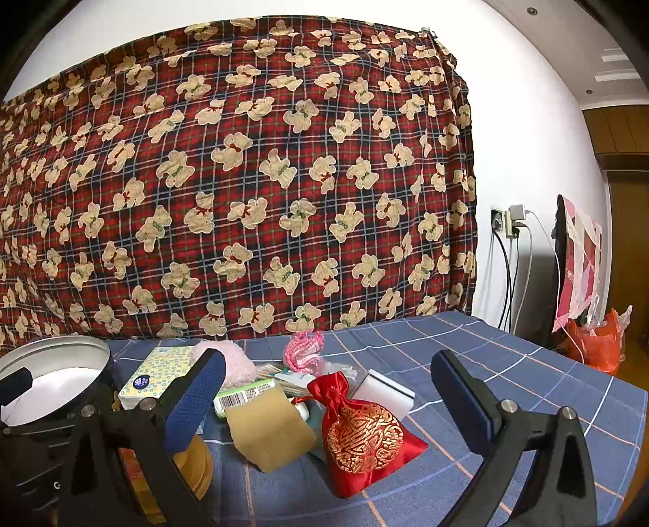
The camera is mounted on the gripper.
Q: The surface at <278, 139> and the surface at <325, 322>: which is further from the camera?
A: the surface at <325, 322>
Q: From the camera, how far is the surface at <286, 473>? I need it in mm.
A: 168 mm
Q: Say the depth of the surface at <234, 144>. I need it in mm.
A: 384 mm
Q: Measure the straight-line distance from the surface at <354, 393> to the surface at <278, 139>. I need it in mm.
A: 439 mm
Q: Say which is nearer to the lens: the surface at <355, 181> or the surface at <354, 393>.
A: the surface at <354, 393>
